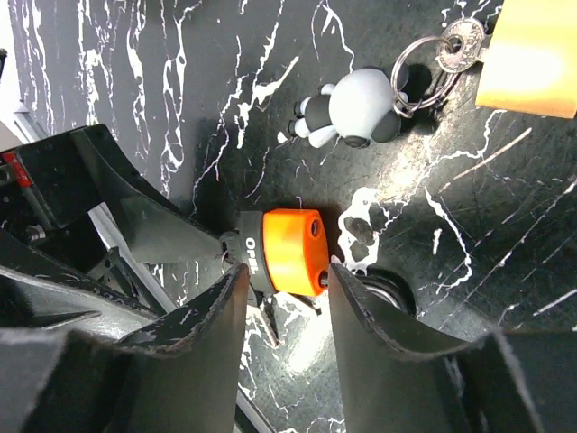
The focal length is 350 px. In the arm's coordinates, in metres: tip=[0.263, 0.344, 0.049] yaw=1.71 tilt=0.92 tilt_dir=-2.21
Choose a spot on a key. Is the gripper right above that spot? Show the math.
Key: at (467, 31)
Spot straight below the gripper: (321, 252)
Gap right in the picture ≈ 0.054 m
Gap up in the picture ≈ 0.085 m
Picture right, in the arm's axes = (cos(yaw), sin(yaw)) = (cos(1.71), sin(1.71)) = (-0.139, 0.990)
Picture up, in the arm's axes = (-sin(yaw), cos(yaw)) = (-0.990, -0.139)
Move = gap right × picture right + gap up × picture up = 0.054 × (-0.139, 0.990) + 0.085 × (-0.990, -0.139) = (-0.092, 0.042) m
Target = tip + move = (0.263, 0.344) + (-0.092, 0.042) = (0.171, 0.386) m
Distance to move = √((-0.092)² + 0.042²) = 0.101 m
Lined up (within 0.02 m)? 0.101 ≥ 0.02, so no
